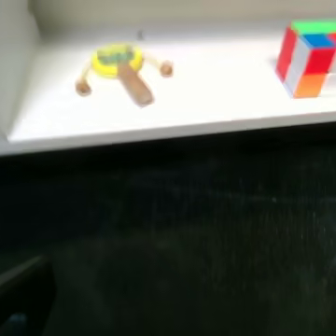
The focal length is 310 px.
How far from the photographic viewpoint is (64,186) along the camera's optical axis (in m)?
0.334

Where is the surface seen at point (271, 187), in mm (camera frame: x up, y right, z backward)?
(-22, 112, -320)

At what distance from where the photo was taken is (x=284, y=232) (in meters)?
0.285

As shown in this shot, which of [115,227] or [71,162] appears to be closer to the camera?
[115,227]

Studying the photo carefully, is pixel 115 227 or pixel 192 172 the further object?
pixel 192 172

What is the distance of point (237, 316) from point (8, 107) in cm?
25.4

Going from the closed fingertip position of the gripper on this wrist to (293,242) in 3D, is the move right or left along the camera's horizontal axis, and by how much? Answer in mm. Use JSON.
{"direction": "right", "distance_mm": 108}

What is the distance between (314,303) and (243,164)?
158 mm

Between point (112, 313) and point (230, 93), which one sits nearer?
point (112, 313)

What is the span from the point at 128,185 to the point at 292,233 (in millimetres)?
174

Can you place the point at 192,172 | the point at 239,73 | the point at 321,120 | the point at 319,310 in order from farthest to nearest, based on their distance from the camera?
the point at 192,172 > the point at 239,73 > the point at 321,120 > the point at 319,310

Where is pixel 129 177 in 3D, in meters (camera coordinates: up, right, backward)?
(-0.011, -0.041, -0.337)

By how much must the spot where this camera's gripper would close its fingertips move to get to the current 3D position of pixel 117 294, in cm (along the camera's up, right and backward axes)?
(-7.4, -5.2, -15.9)

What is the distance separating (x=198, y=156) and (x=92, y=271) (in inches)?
6.47

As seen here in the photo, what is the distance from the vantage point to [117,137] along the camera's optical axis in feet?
0.863

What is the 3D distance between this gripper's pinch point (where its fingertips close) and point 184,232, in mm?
195

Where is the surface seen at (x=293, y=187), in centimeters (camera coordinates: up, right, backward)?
(-2.2, 13.6, -31.8)

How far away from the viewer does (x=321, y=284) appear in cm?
25.0

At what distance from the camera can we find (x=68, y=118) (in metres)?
0.270

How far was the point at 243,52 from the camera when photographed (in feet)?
1.103

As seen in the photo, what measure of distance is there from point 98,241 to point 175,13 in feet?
0.922

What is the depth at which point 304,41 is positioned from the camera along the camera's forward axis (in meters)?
0.247

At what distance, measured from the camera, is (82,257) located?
281 millimetres

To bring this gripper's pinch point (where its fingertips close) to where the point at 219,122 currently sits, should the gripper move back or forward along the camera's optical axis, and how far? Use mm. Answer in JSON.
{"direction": "forward", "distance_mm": 166}

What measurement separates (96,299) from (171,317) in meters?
0.064

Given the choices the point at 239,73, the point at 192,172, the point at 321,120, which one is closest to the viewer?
the point at 321,120

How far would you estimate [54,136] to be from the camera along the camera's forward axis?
256mm
